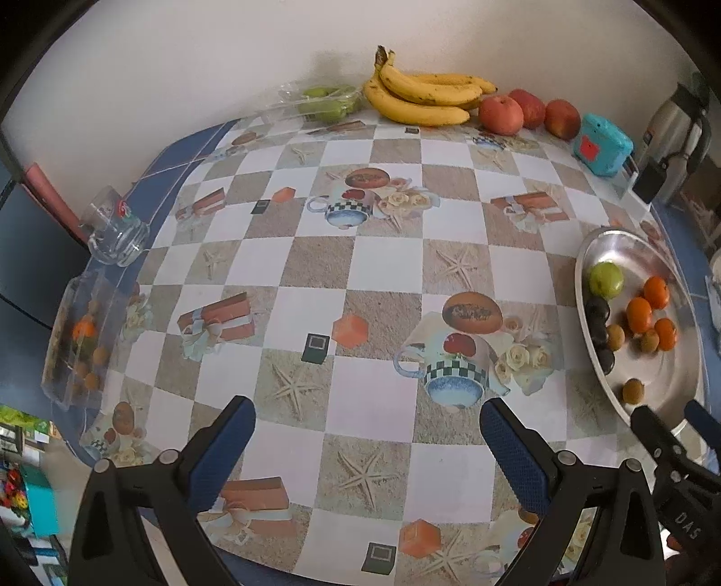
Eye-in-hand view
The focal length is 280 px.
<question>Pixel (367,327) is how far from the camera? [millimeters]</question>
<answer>About 230mm</answer>
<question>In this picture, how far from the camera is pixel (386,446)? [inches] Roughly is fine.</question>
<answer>About 7in</answer>
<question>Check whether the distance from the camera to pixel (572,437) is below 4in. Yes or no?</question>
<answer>No</answer>
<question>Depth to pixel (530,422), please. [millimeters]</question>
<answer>About 182mm</answer>
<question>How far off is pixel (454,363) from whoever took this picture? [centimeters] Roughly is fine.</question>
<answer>About 21cm</answer>
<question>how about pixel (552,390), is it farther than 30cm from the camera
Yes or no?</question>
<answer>No</answer>
